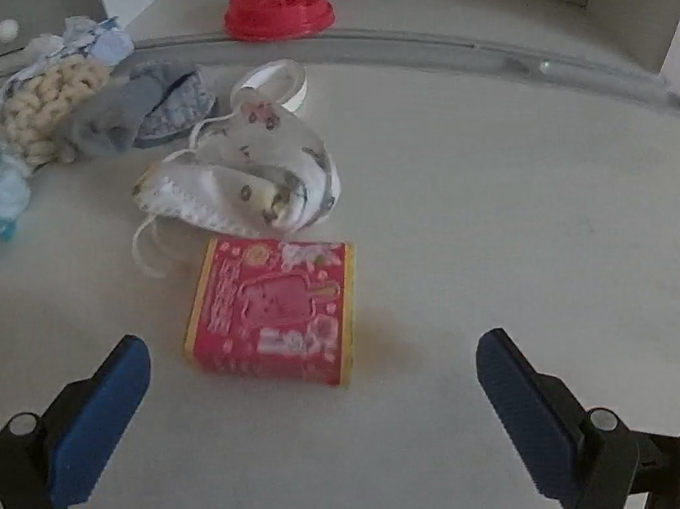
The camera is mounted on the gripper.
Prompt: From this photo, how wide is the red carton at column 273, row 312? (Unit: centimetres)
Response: approx. 4.9 centimetres

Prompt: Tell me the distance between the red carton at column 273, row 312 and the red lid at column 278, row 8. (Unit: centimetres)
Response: approx. 21.8 centimetres

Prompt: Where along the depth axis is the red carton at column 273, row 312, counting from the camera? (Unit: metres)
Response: approx. 0.118 metres

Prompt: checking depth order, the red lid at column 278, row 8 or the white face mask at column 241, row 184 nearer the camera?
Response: the white face mask

